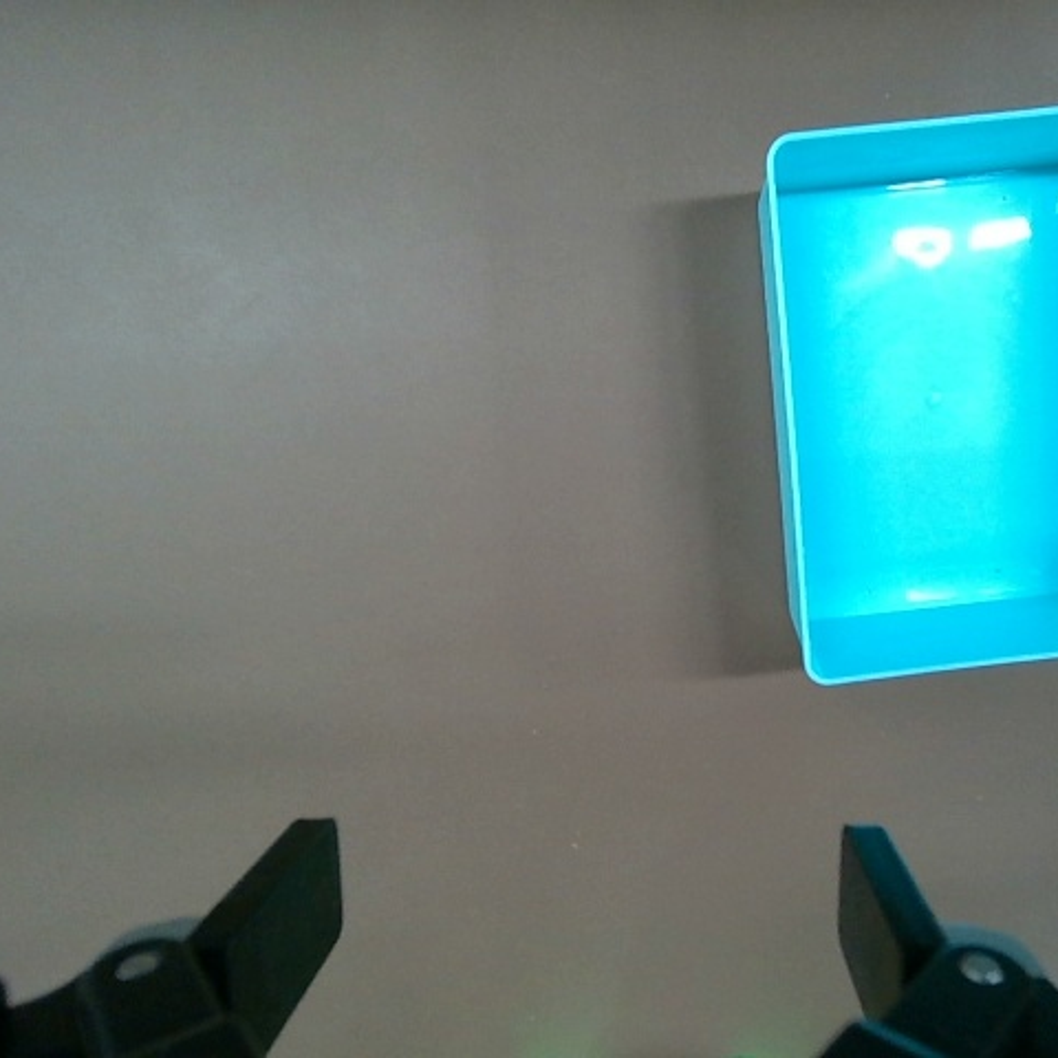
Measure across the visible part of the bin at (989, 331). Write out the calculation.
Real span ≈ 32.2 cm
Edge pixels: (970, 118), (1020, 660)
Apparent span = sqrt((1020 - 970)^2 + (660 - 118)^2) = 544 px
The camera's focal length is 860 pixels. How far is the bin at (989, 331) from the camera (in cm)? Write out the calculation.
Depth = focal length * real span / apparent span = 860 * 32.2 / 544 = 50.9 cm
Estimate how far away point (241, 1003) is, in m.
0.115
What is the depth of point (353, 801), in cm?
63.6
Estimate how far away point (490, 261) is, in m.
0.572
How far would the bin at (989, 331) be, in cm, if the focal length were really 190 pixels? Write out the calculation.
Depth = focal length * real span / apparent span = 190 * 32.2 / 544 = 11.2 cm
